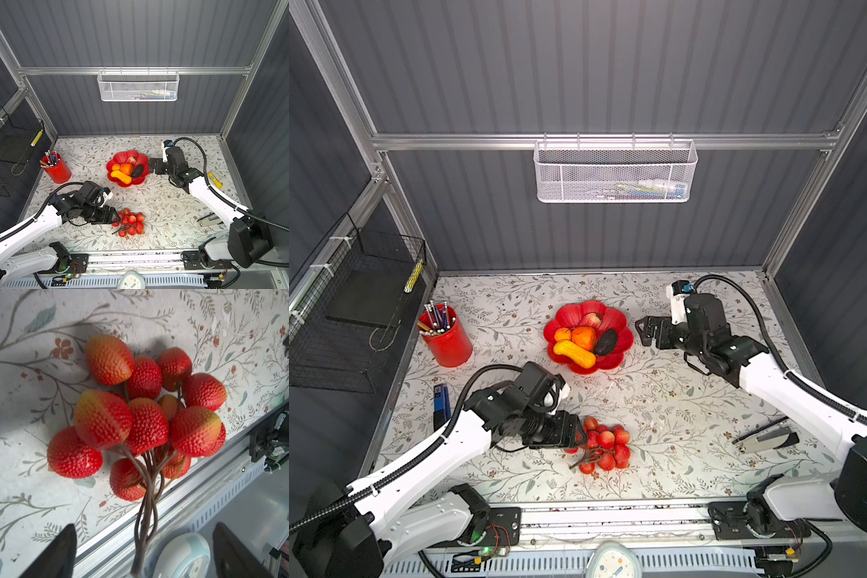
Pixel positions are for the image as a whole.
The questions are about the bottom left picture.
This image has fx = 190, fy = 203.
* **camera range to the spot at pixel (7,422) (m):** 0.140
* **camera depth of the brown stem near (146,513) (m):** 0.143
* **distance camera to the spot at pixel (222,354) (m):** 0.252
